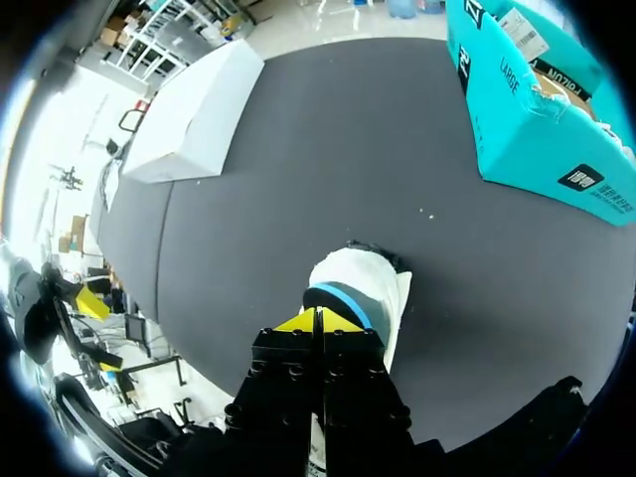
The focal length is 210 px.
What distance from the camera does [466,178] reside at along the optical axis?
195 millimetres

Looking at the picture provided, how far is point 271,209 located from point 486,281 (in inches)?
11.21

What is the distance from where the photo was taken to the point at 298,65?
314 millimetres

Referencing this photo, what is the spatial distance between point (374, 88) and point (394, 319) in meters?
0.300

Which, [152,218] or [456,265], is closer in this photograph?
[456,265]

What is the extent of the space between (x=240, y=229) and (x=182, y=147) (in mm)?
159

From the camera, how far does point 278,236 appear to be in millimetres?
272

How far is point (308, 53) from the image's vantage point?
0.313 m

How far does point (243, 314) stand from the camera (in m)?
0.278

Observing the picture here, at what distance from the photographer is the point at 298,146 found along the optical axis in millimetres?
280

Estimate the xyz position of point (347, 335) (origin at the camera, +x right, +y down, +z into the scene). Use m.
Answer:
(0.012, 0.043, 0.082)

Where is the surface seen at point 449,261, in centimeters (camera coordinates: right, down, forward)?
(14.0, 3.0, 19.4)

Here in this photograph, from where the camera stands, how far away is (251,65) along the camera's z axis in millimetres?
321

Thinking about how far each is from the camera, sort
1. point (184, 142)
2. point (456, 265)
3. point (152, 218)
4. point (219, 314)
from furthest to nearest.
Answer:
point (152, 218)
point (219, 314)
point (184, 142)
point (456, 265)

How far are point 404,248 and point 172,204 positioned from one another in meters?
0.468

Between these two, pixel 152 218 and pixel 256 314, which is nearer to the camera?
pixel 256 314

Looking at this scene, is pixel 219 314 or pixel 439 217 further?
pixel 219 314

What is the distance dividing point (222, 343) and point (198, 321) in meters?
0.069

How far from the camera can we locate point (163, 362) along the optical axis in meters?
1.196

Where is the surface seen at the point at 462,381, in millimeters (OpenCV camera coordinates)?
(172, 177, 162)

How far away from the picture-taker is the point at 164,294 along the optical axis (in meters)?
0.368

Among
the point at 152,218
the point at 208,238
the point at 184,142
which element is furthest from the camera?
the point at 152,218

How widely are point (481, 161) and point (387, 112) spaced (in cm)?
13.8
